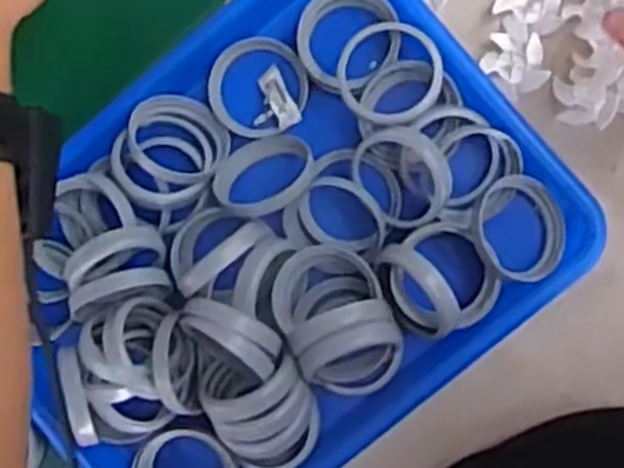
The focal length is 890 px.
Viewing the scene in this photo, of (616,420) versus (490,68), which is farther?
(616,420)

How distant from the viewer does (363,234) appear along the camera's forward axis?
0.528 m

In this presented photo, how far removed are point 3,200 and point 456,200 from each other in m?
0.251

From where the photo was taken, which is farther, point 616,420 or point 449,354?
point 616,420

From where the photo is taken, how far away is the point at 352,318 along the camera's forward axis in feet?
1.621

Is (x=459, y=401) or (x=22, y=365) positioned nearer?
(x=22, y=365)

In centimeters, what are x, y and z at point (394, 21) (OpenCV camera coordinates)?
(4.8, -12.3, 50.9)

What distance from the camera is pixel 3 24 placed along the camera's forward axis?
440 millimetres

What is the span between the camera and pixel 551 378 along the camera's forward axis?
0.532m

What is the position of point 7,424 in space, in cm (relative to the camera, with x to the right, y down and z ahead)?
(-12.7, 7.9, 37.9)

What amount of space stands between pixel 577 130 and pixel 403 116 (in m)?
0.110

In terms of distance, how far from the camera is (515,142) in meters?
0.509

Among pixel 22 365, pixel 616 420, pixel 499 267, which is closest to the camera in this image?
pixel 22 365

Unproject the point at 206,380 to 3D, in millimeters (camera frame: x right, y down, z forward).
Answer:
(-63, 86, 535)

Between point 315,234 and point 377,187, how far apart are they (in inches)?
1.86

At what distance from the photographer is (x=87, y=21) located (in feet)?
1.949

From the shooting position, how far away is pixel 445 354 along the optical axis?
1.717ft

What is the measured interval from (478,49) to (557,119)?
63mm

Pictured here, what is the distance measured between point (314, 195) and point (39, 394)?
8.19 inches

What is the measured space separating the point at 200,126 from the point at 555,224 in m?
0.218

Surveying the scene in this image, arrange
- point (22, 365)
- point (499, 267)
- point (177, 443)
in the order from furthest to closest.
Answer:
point (177, 443), point (499, 267), point (22, 365)

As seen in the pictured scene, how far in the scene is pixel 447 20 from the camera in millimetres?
529

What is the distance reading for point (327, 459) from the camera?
0.542 m
